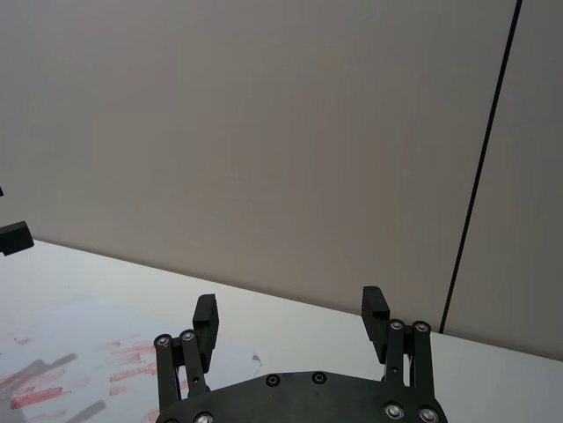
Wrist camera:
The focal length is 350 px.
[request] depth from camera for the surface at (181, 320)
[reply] around 0.43 m
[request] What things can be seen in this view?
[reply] Black gripper, white surface with marks, plain wall, black line
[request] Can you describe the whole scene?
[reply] A black two-fingered gripper reaches in from the bottom over a white surface, with its fingers apart. The surface has red and grey smears on the left, and a plain greyish-beige wall with a dark line stands behind it. Part of another black object shows at the left edge.
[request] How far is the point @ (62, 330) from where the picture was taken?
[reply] around 0.41 m
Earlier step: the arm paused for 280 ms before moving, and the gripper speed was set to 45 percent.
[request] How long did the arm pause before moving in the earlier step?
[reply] 280 ms
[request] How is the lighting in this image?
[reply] Rather dim, with the wall in soft shade
